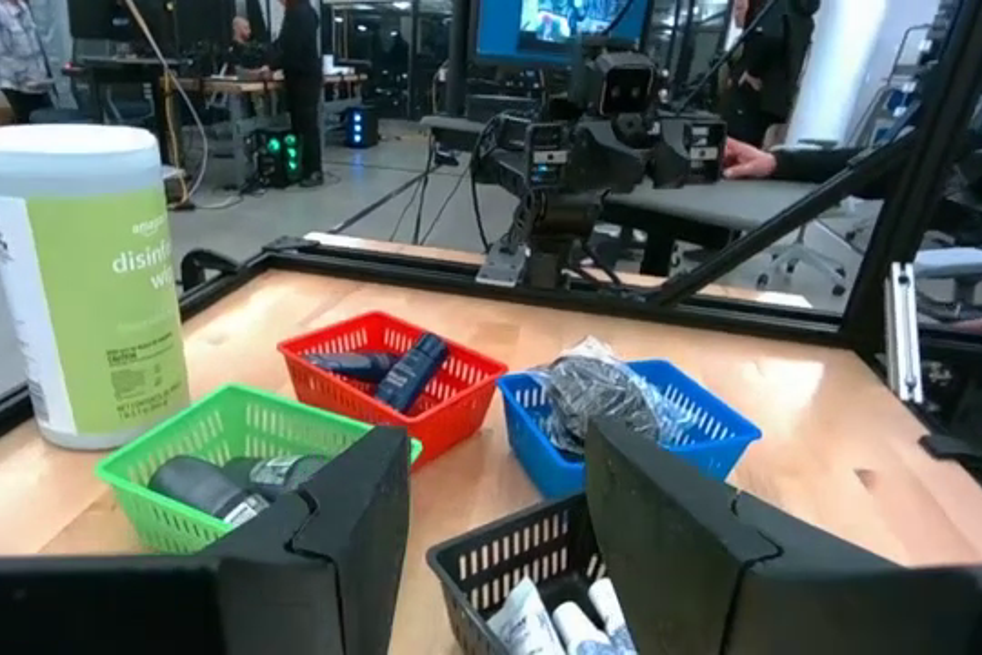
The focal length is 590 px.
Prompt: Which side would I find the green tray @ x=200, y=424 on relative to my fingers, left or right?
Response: Left

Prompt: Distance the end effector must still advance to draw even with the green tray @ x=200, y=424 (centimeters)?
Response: 25.7 cm

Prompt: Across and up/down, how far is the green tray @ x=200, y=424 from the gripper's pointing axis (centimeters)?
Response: Left 17.5 cm, then down 14.0 cm

